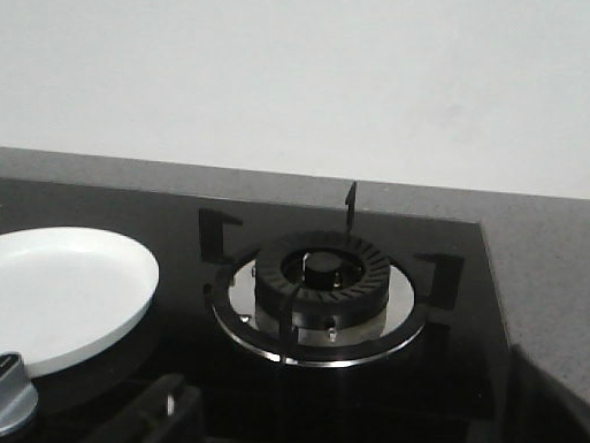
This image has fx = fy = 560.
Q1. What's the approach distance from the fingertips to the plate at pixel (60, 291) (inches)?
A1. 12.2 in

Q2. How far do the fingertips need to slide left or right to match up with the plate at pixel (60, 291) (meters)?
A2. 0.224 m to the left

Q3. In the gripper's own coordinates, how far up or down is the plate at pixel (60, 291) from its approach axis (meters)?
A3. 0.112 m down

